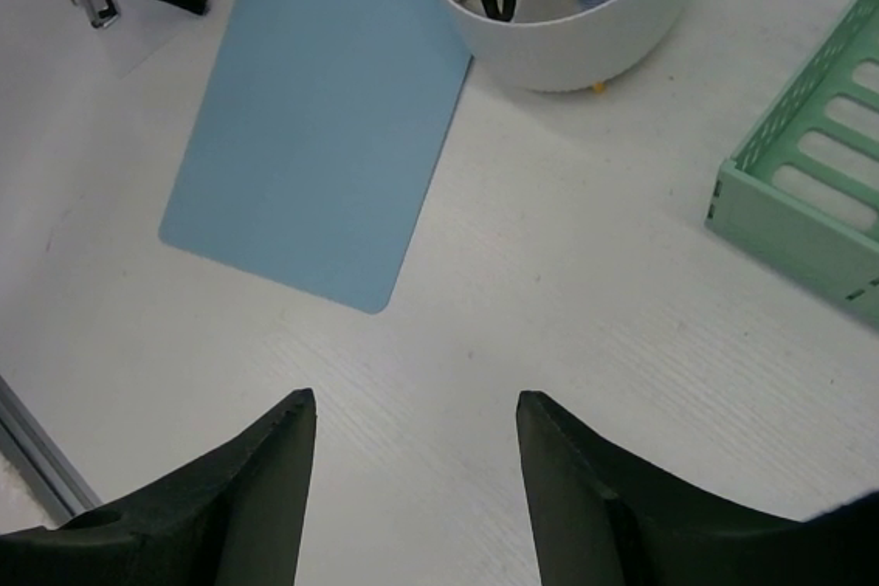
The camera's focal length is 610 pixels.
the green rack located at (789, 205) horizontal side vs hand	right
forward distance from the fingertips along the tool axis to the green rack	127 millimetres
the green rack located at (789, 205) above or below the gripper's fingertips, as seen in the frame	above
